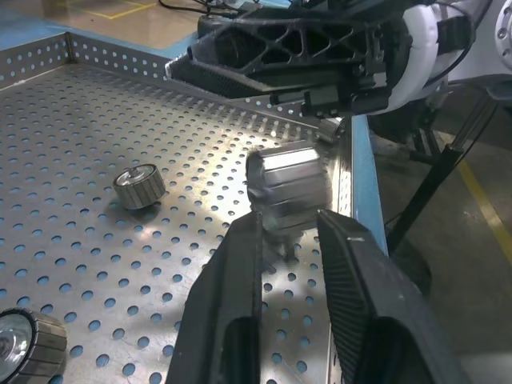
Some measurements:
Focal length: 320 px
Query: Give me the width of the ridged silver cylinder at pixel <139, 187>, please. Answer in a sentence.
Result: From the image, the width of the ridged silver cylinder at pixel <139, 187> is estimated at 33 mm.
